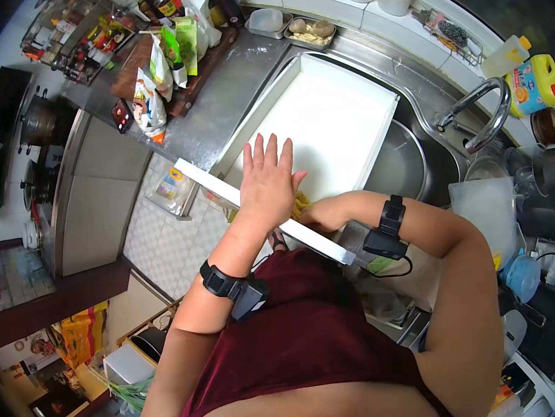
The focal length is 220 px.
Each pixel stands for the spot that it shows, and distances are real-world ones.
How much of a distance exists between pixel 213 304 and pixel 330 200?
0.26 m

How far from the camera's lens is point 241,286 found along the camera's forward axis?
28.3 centimetres

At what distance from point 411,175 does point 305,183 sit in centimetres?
36.0

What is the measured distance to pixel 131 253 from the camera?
64.36 inches

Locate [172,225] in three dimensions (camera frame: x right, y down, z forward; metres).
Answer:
(-0.782, 0.124, 1.504)

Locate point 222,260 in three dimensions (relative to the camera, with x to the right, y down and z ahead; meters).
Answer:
(-0.074, 0.070, 0.286)

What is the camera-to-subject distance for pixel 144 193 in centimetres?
154.3

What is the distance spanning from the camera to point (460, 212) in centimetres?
36.7

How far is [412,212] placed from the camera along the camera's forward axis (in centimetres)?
29.1

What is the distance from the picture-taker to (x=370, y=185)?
2.228 ft

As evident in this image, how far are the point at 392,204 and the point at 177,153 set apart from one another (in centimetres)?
57.0

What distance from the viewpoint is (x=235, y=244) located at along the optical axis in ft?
0.94

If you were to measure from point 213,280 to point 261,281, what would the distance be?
6.5cm

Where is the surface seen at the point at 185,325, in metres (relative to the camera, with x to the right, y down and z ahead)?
(-0.135, 0.167, 0.266)

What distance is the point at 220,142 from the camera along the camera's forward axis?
567 mm

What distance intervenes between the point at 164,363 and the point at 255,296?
0.525ft

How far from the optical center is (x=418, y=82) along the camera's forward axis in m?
0.46
